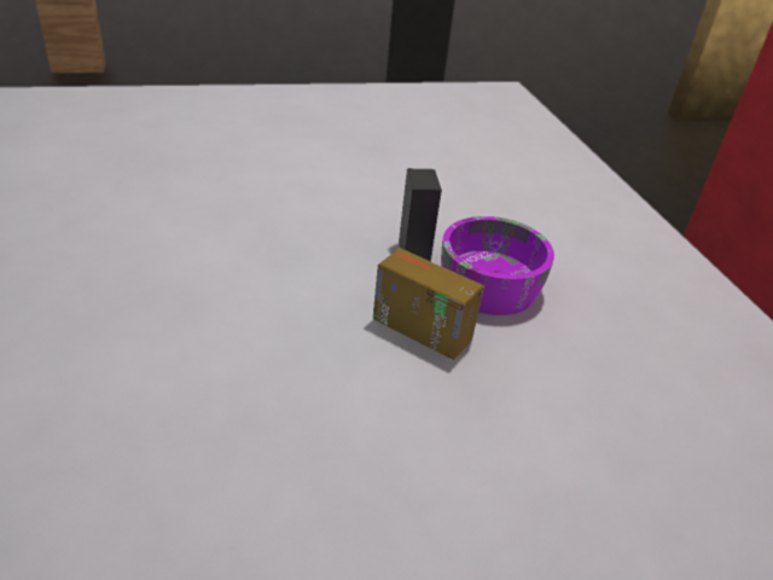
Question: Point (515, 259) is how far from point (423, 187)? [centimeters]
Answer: Approx. 8.8 cm

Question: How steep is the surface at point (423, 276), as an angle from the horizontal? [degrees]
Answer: Approx. 1°

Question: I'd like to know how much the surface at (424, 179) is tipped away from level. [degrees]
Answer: Approx. 0°

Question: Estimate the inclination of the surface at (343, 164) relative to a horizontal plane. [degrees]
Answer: Approx. 0°

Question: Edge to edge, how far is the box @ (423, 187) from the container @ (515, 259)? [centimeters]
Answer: Approx. 0.7 cm

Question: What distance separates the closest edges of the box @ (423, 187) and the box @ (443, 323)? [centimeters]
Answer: Approx. 4.3 cm

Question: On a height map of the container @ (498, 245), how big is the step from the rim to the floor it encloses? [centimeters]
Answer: Approx. 2.5 cm

